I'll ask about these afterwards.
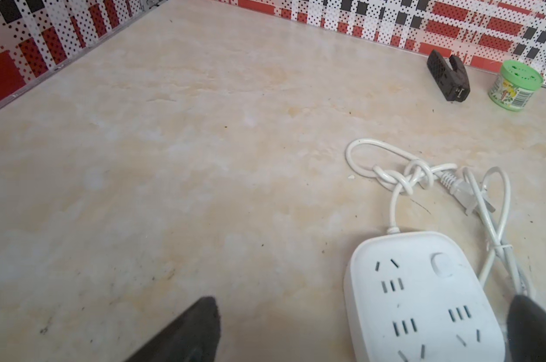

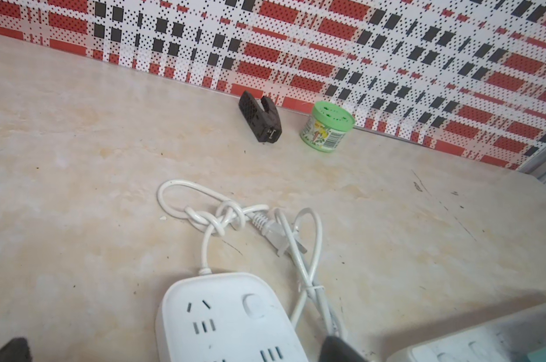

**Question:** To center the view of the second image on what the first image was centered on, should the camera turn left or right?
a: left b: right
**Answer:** a: left

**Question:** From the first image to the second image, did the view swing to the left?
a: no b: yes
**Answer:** a: no

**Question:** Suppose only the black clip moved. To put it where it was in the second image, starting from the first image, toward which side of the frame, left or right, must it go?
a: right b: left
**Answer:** b: left

